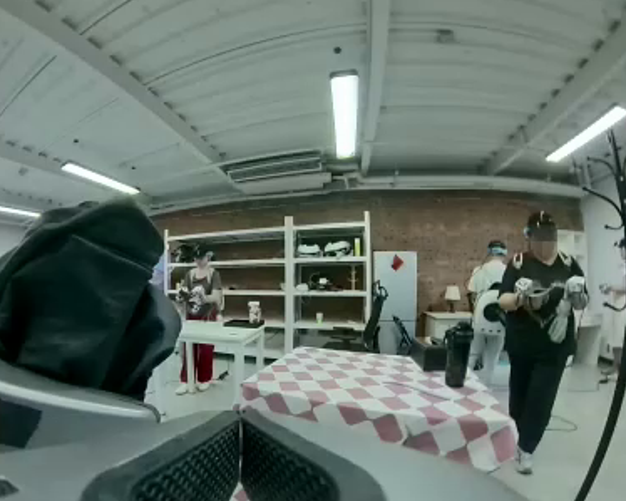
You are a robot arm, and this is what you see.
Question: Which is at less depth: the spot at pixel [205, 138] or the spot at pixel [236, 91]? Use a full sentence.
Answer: In the comparison between the spot at pixel [205, 138] and the spot at pixel [236, 91], the closer to the camera is the spot at pixel [236, 91].

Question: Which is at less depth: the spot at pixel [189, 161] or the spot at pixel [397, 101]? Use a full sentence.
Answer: In the comparison between the spot at pixel [189, 161] and the spot at pixel [397, 101], the closer to the camera is the spot at pixel [397, 101].

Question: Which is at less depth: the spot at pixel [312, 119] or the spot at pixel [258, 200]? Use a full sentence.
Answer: In the comparison between the spot at pixel [312, 119] and the spot at pixel [258, 200], the closer to the camera is the spot at pixel [312, 119].

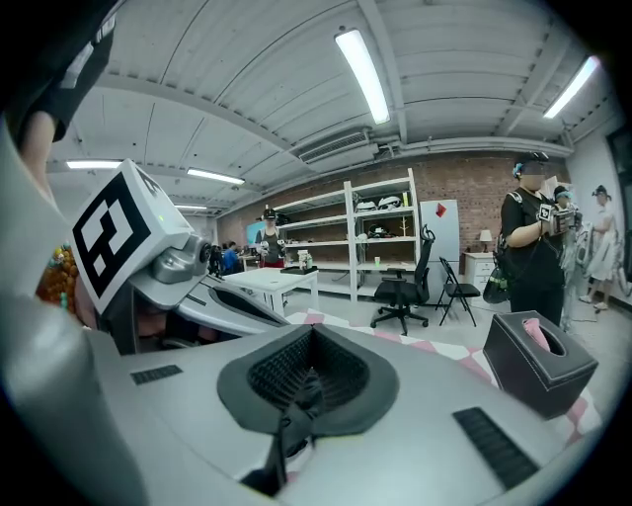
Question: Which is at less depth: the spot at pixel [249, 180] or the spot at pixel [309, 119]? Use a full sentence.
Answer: In the comparison between the spot at pixel [249, 180] and the spot at pixel [309, 119], the closer to the camera is the spot at pixel [309, 119].

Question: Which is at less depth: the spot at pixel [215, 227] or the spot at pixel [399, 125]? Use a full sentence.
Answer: In the comparison between the spot at pixel [215, 227] and the spot at pixel [399, 125], the closer to the camera is the spot at pixel [399, 125].

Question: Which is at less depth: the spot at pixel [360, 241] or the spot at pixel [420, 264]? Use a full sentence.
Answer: In the comparison between the spot at pixel [360, 241] and the spot at pixel [420, 264], the closer to the camera is the spot at pixel [420, 264].

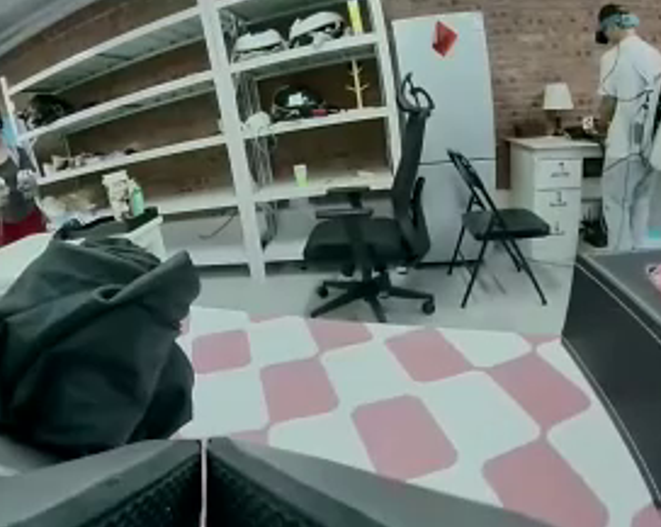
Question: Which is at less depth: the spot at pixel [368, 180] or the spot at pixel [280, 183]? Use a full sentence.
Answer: In the comparison between the spot at pixel [368, 180] and the spot at pixel [280, 183], the closer to the camera is the spot at pixel [368, 180].

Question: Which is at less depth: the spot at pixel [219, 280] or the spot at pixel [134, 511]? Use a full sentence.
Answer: In the comparison between the spot at pixel [219, 280] and the spot at pixel [134, 511], the closer to the camera is the spot at pixel [134, 511].

